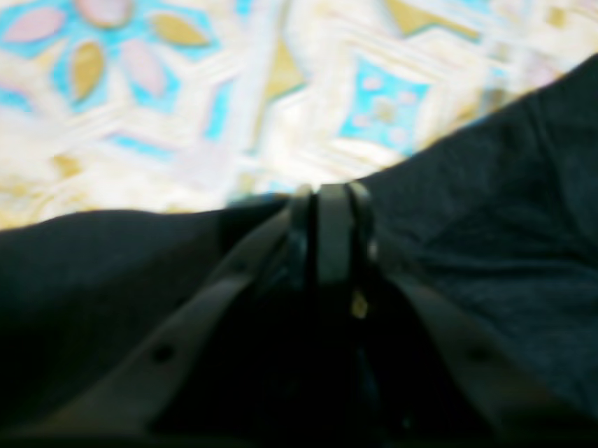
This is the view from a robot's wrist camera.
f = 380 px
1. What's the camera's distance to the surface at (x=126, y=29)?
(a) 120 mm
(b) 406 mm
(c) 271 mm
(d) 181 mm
a
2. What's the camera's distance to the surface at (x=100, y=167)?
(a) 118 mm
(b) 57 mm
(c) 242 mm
a
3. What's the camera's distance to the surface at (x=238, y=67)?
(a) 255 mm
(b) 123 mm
b
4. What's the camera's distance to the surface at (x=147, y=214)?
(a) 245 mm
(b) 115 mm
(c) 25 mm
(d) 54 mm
b
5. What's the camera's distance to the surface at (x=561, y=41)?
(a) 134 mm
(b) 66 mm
a
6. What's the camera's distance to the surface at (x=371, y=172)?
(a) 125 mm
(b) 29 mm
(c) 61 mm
a
